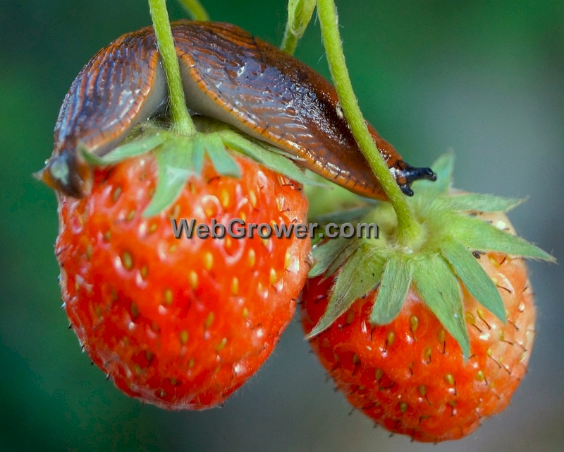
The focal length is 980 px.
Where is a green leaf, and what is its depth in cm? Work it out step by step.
Pixel: (491, 238)
Opposite edges: (448, 221), (554, 259)
Size in pixels = √((554 - 448)² + (259 - 221)²) = 113 px
Real size ≈ 1.5 cm
Distance = focal length × real size / size in pixels = 980 × 1.5 / 113 = 13.0 cm
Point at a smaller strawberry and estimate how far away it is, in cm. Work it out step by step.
Pixel: (426, 313)
Opposite edges: (380, 424), (477, 195)
Size in pixels = √((477 - 380)² + (424 - 195)²) = 249 px
Real size ≈ 3.4 cm
Distance = focal length × real size / size in pixels = 980 × 3.4 / 249 = 13.4 cm
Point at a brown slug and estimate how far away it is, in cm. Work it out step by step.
Pixel: (222, 97)
Opposite edges: (70, 91), (431, 170)
Size in pixels = √((431 - 70)² + (170 - 91)²) = 370 px
Real size ≈ 4.6 cm
Distance = focal length × real size / size in pixels = 980 × 4.6 / 370 = 12.2 cm
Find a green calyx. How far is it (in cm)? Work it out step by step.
Pixel: (423, 256)
Opposite edges: (311, 275), (535, 246)
Size in pixels = √((535 - 311)² + (275 - 246)²) = 226 px
Real size ≈ 3.1 cm
Distance = focal length × real size / size in pixels = 980 × 3.1 / 226 = 13.4 cm
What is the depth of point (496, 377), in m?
0.14
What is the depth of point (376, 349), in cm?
13.5
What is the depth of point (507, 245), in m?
0.13
